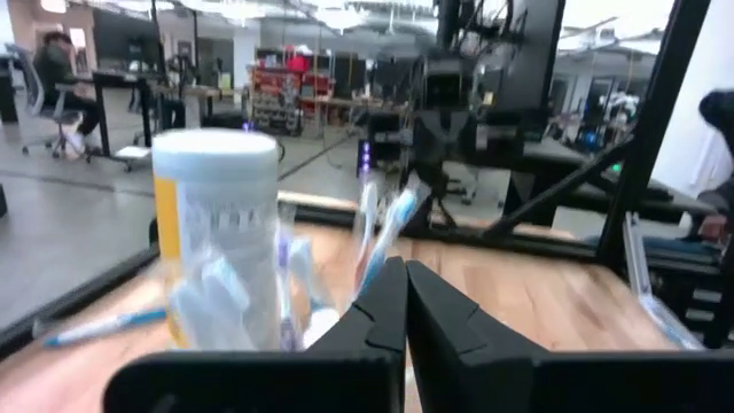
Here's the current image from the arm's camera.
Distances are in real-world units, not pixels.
1. dist point [236, 152] to point [594, 258]?
approx. 0.653 metres
2. Is the camera closer to point [559, 333] than to point [594, 258]? True or false?
true
3. What depth does the camera see point [140, 155] at?
approx. 3.823 metres
4. how far behind point [236, 152], depth-wise, is point [634, 303]?
approx. 0.241 metres
5. How far from the camera would you say point [293, 130] is?
approx. 5.086 metres
6. what depth is point [662, 371] at
approx. 0.036 metres
7. How far is point [634, 303] located from point [293, 130]?
approx. 4.918 metres
